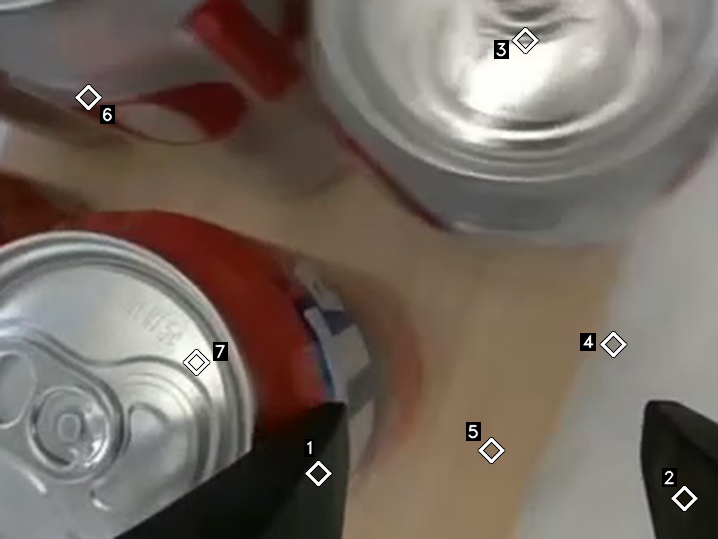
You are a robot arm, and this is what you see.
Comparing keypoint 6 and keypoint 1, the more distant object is keypoint 6.
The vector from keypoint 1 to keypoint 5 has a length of 0.135 meters.
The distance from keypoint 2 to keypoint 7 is 0.065 meters.
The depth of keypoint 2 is 0.086 meters.
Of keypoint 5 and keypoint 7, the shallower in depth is keypoint 7.
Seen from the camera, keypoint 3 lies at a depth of 0.095 meters.
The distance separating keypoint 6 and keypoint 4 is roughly 0.185 meters.
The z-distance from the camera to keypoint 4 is 0.249 meters.
